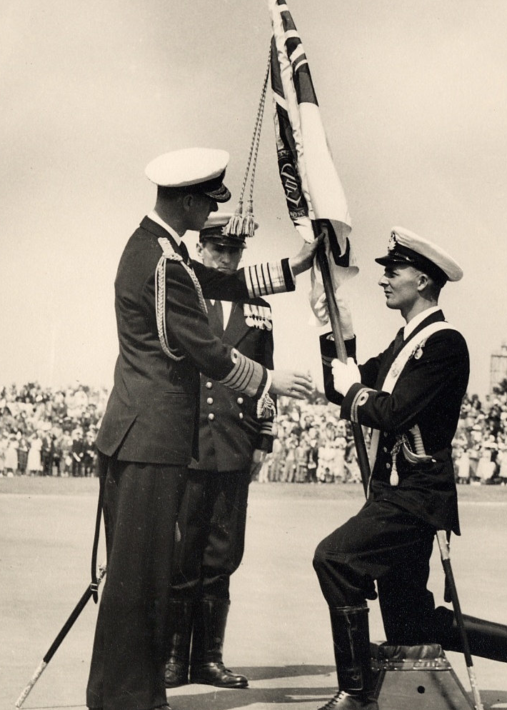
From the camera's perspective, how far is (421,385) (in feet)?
17.1

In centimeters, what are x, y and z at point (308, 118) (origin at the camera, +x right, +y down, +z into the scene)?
(24, -103, 589)

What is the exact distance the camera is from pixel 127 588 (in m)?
5.19

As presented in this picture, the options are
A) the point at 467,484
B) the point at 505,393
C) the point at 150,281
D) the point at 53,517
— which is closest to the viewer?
the point at 150,281

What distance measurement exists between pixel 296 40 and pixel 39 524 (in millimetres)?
8653

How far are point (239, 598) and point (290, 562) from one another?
221cm

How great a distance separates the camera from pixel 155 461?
5232 mm

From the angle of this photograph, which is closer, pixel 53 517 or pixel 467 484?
pixel 53 517

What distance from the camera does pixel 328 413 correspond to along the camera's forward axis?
2992 cm

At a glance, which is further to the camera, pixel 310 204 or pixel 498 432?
pixel 498 432

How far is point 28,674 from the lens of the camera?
19.4 ft

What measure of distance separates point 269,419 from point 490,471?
935 inches

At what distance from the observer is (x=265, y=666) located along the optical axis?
6.50 meters

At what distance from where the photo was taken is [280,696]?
569 cm

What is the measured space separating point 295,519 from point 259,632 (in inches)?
337

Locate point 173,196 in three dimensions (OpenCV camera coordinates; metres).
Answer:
(-0.32, -0.64, 5.44)

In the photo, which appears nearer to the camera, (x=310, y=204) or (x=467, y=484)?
(x=310, y=204)

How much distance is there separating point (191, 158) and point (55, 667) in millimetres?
2445

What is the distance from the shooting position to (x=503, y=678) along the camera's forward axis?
20.9ft

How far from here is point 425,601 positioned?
5.36 m

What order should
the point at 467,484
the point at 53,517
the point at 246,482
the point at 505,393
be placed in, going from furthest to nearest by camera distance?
1. the point at 505,393
2. the point at 467,484
3. the point at 53,517
4. the point at 246,482

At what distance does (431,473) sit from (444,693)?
2.81ft

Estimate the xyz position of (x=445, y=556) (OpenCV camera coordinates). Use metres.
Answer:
(0.76, 0.80, 5.30)
